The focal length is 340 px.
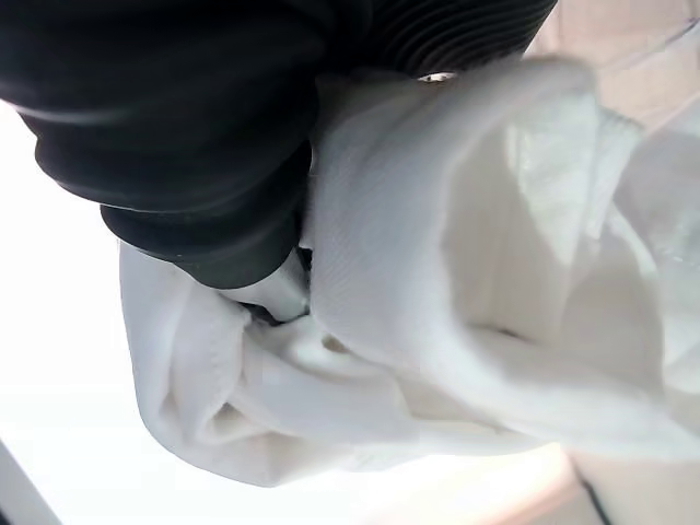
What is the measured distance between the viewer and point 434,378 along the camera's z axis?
81 millimetres

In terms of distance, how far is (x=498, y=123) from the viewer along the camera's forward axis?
0.06 metres

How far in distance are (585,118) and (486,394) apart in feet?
0.20

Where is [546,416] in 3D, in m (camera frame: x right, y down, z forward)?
(0.054, 0.036, 0.088)

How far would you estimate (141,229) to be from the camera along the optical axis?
2.49 inches

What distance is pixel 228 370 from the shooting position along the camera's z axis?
0.08 m

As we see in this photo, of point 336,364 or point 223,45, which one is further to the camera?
point 336,364

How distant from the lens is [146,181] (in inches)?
2.15

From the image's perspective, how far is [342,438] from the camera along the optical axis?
91 mm

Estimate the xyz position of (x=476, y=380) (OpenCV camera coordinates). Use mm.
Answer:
(33, 24, 81)

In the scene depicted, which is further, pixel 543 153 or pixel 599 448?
pixel 599 448

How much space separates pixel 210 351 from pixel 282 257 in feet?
0.10

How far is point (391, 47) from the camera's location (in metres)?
0.08

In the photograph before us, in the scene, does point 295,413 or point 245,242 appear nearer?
point 245,242

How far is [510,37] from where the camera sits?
0.244 feet

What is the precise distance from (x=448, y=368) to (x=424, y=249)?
30 millimetres
